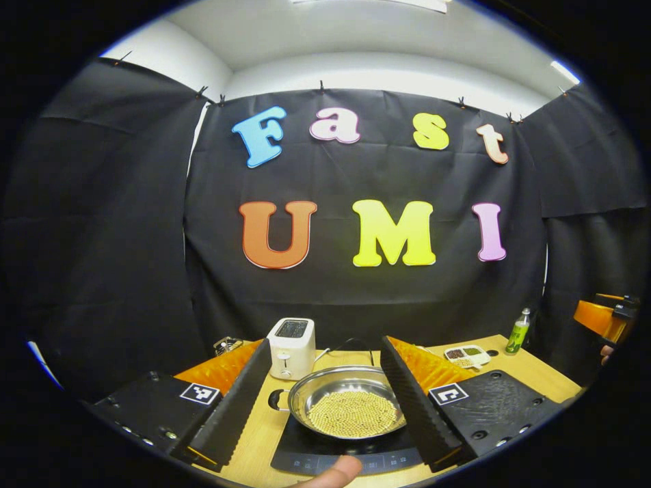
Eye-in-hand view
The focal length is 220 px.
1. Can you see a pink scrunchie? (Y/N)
N
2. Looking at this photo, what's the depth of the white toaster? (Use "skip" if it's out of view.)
20.2 inches
